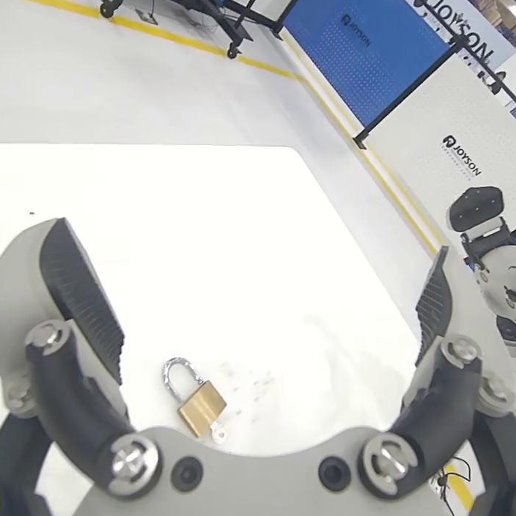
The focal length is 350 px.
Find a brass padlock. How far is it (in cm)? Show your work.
Location: (202, 407)
Edges: (168, 361), (224, 439)
Span in pixels = sqrt((224 - 168)^2 + (439 - 361)^2) = 96 px
Actual span ≈ 9.8 cm
Depth = focal length * actual span / span in pixels = 350 * 9.8 / 96 = 35.7 cm
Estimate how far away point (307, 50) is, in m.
3.382
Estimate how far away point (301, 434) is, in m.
0.417
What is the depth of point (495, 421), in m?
0.078
